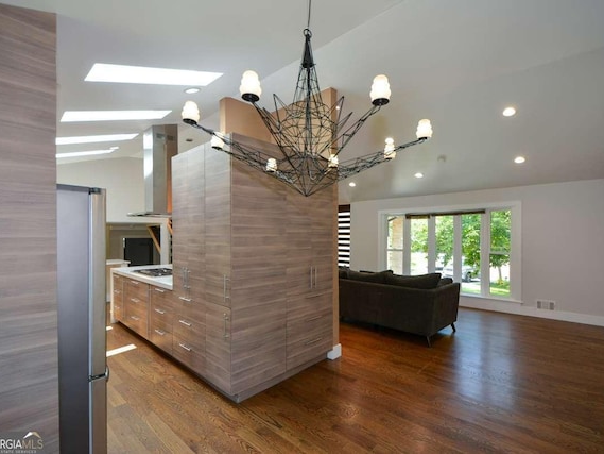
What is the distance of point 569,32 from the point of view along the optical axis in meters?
2.27

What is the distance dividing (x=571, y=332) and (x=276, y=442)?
465 cm

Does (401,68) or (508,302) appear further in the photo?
(508,302)

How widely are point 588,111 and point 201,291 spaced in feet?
15.7

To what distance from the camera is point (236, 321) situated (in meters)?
2.44

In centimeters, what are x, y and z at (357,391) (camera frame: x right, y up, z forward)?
(51, -150, 268)

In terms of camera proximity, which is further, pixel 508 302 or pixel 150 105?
pixel 508 302

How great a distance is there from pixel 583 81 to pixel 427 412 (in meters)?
3.71

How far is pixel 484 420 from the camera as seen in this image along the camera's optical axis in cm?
224

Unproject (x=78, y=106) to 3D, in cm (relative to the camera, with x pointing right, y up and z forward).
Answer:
(-205, 110, 283)

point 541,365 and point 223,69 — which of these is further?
point 541,365

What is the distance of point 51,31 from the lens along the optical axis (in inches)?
65.7

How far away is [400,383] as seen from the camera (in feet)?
9.28

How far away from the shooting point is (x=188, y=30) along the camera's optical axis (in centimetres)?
187

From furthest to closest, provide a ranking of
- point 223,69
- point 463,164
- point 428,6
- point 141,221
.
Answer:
point 141,221, point 463,164, point 223,69, point 428,6

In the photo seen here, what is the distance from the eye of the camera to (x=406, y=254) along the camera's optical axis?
22.6 feet

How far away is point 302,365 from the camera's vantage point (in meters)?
3.08

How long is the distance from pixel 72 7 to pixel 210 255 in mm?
1776

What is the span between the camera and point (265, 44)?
214 cm

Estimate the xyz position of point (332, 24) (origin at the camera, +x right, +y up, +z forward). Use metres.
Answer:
(0.22, 1.41, 2.06)

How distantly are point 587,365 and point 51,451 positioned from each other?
184 inches

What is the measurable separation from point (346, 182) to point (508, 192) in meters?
3.18

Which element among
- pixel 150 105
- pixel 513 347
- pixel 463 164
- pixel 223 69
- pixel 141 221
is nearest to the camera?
pixel 223 69
